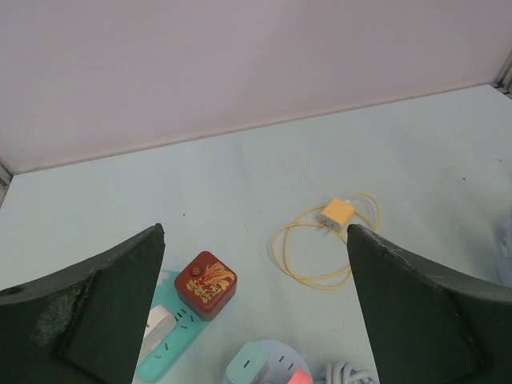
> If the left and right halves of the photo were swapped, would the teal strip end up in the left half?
No.
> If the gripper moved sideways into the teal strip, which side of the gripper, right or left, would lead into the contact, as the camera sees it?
Left.
